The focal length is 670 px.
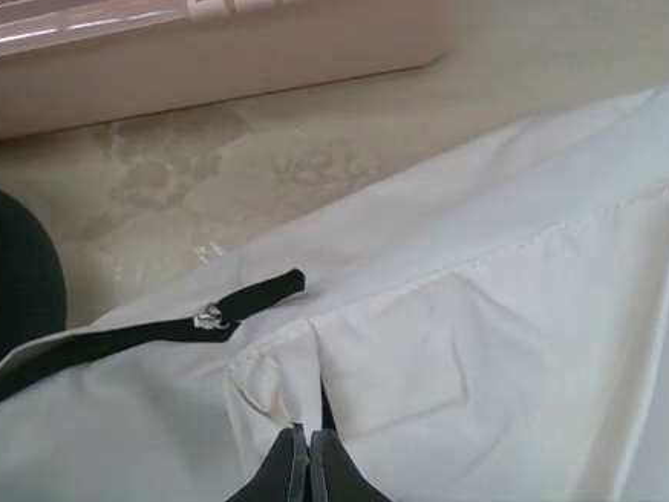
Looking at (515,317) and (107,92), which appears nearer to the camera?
(515,317)

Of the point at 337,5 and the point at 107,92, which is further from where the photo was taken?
the point at 107,92

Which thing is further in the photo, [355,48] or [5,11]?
[355,48]

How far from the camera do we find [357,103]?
1.246 feet

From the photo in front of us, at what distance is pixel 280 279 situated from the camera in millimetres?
274

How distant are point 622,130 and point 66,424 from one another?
248mm

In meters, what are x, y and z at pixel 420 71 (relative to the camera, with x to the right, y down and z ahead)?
(0.048, -0.101, 0.379)

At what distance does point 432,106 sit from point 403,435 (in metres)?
0.21

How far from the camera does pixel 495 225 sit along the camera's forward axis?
24.1 cm

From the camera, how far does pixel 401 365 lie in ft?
0.74

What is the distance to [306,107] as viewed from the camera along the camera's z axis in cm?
38.5

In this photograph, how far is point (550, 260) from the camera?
0.755 ft

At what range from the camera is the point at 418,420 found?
0.21 meters

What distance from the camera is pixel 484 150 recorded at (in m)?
0.29

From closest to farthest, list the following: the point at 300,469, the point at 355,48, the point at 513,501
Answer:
the point at 300,469
the point at 513,501
the point at 355,48

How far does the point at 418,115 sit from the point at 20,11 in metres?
0.20

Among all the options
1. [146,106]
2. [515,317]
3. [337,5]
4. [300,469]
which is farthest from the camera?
[146,106]

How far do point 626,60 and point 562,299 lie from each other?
0.19 metres

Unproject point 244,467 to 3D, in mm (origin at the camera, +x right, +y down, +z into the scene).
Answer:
(-32, 76, 230)

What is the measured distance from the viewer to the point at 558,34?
371 millimetres

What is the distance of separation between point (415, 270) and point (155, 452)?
0.13m

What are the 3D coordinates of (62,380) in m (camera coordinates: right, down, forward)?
(-0.115, 0.055, 0.276)

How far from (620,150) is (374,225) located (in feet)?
0.33
